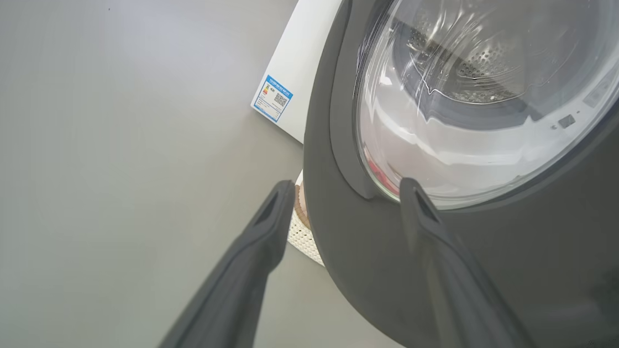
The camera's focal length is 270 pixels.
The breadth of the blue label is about 7.4 cm.
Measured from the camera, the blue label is 65.8 cm away.
